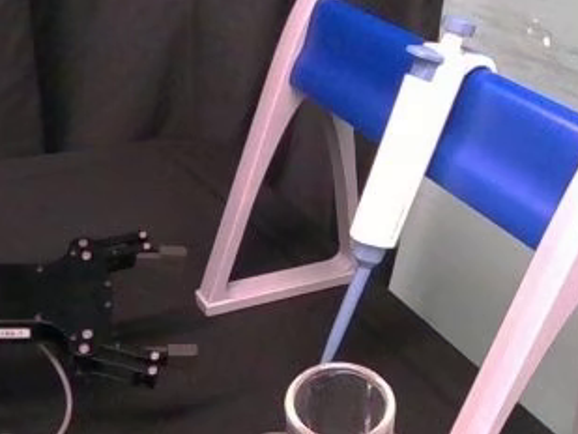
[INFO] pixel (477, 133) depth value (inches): 16
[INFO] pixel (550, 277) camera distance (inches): 14
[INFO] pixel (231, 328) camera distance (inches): 25
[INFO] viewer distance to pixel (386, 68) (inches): 19
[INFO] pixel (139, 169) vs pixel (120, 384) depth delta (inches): 12
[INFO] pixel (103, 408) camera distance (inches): 21
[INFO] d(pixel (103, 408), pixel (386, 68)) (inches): 12
